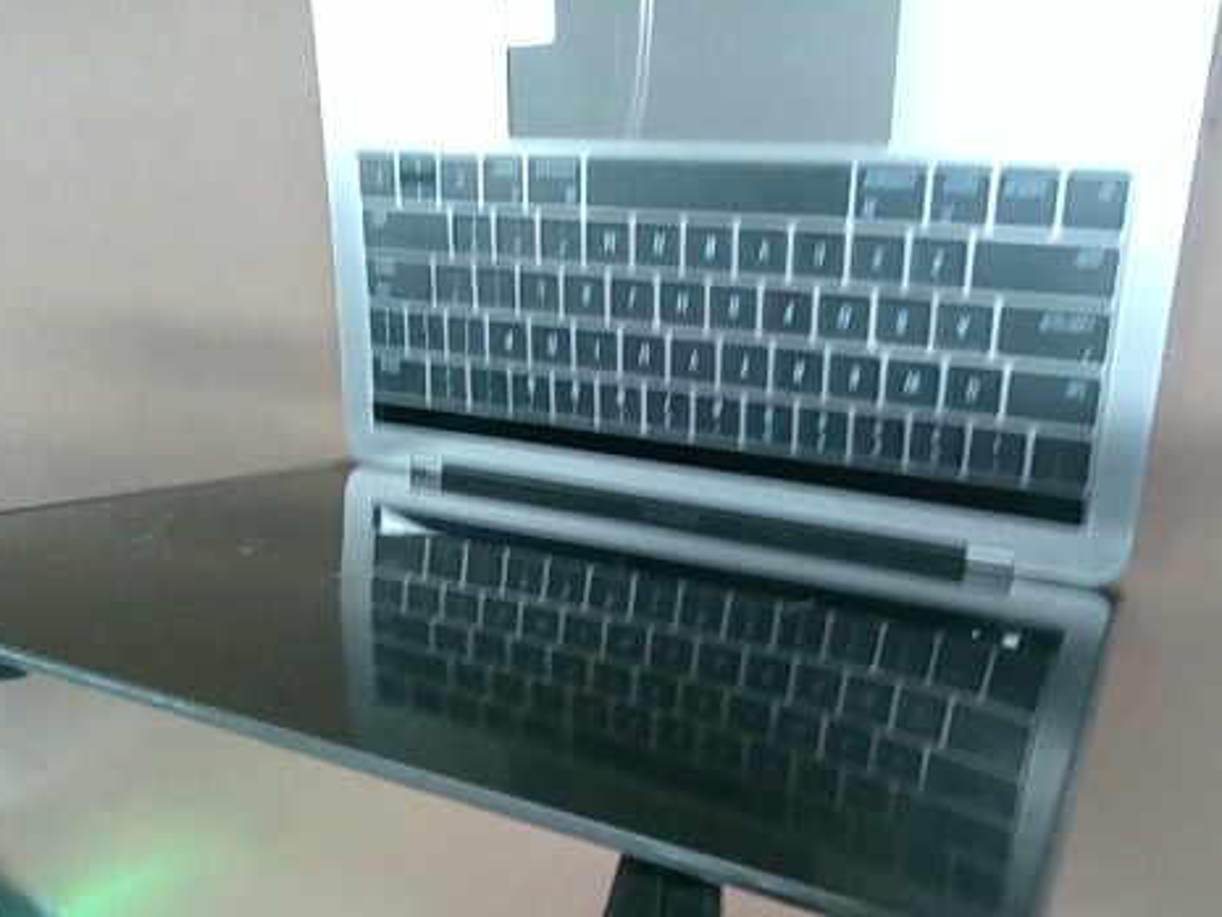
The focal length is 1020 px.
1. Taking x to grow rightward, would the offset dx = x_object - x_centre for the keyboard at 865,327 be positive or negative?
positive
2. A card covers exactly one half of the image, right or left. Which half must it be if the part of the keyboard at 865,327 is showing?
left
